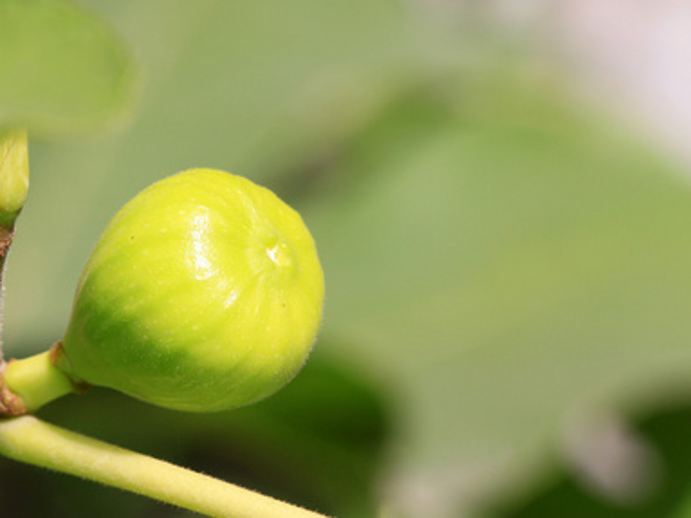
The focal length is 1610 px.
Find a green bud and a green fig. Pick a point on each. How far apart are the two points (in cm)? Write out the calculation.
Green bud: pixel (4, 177), depth ≈ 20.9 cm
Green fig: pixel (197, 296), depth ≈ 22.3 cm
Difference across the image ≈ 2.9 cm
Depth difference = 22.3 − 20.9 = 1.4 cm
Total distance = √(difference across the image² + depth difference²) = √(2.9² + 1.4²) = 3.2 cm
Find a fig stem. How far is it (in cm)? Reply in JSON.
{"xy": [36, 379], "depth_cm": 23.7}
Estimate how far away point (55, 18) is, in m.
0.195
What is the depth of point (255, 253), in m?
0.229
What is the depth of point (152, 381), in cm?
22.8
